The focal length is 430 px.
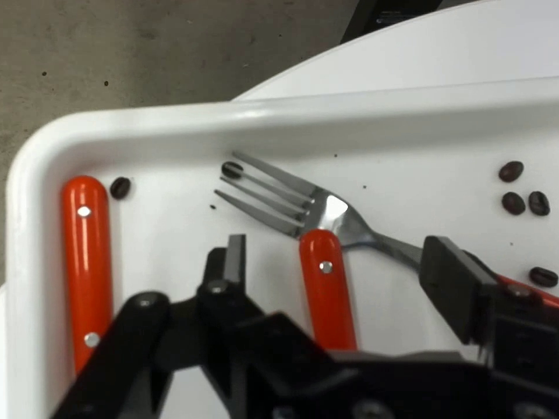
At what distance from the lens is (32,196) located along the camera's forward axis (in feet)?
0.499

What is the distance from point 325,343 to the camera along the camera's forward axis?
17.2 centimetres

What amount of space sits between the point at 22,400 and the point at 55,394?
11 mm

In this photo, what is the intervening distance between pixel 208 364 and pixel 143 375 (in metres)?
0.033

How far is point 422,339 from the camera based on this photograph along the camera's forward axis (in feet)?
0.608

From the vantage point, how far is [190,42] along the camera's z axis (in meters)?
1.012

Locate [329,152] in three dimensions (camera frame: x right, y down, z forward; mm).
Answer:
(22, -26, 194)

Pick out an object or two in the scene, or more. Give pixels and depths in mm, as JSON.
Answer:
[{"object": "white tray", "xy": [24, 245], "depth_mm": 147}, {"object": "fork", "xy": [333, 211], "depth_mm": 187}]

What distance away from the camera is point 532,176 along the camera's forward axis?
0.207 m

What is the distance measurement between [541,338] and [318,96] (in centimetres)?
11.7

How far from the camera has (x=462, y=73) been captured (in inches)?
8.65

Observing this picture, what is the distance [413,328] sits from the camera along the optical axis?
186mm

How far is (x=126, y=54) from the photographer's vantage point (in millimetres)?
986

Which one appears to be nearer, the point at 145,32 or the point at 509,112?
the point at 509,112

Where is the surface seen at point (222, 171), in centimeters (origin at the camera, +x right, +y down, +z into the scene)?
(-2.5, -1.6, 18.1)

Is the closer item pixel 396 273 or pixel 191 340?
pixel 191 340

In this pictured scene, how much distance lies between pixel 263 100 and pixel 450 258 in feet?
0.304

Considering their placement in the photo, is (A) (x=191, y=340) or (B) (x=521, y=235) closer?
(A) (x=191, y=340)
